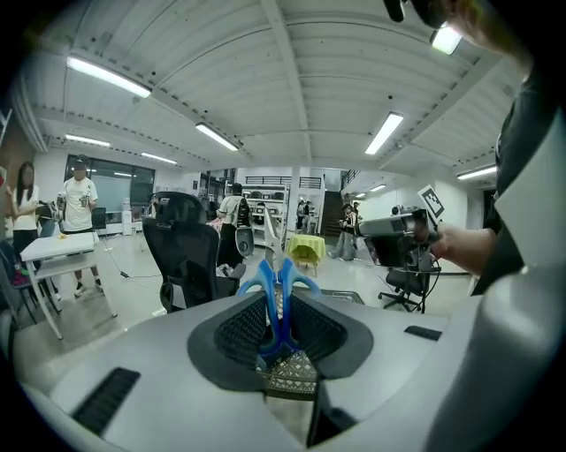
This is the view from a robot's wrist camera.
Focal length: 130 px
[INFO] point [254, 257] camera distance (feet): 10
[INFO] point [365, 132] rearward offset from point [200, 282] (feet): 4
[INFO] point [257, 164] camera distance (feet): 13
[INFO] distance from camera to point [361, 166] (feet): 11
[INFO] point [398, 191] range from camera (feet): 12
